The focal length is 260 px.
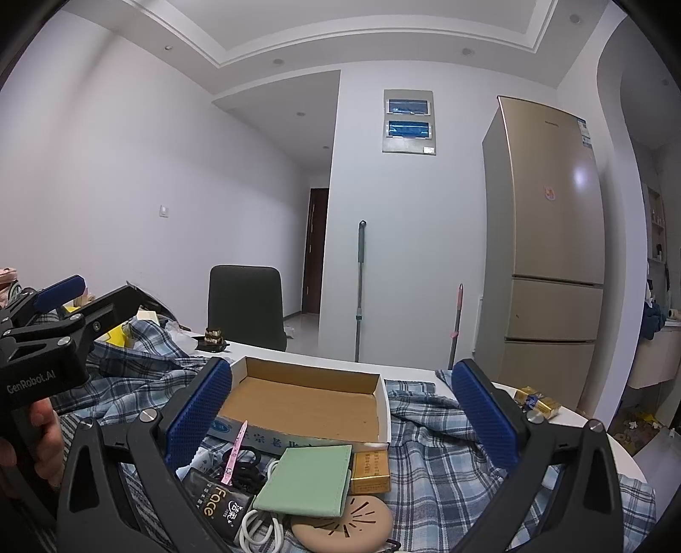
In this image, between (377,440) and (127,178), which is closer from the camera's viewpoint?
(377,440)

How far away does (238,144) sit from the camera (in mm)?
2383

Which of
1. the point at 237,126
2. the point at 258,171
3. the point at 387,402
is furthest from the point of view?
the point at 258,171

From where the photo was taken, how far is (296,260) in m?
4.154

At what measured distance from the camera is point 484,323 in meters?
1.214

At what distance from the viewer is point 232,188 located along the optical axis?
2448 mm

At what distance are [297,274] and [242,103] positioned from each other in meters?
2.818

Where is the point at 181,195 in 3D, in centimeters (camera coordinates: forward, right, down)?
(179.5, -130.9, -73.0)

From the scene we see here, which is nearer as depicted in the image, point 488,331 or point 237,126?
point 488,331

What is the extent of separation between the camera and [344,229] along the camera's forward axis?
1.542 m

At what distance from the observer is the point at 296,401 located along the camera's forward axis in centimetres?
37.2

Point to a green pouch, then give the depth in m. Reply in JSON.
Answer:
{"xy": [306, 480], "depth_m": 0.175}

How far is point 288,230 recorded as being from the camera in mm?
3813

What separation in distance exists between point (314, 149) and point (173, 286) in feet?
8.568

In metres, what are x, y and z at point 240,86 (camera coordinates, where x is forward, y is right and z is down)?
(1.722, -0.881, -1.772)

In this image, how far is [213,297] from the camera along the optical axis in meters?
1.155

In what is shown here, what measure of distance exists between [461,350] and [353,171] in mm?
1257

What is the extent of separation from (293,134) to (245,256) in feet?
5.227
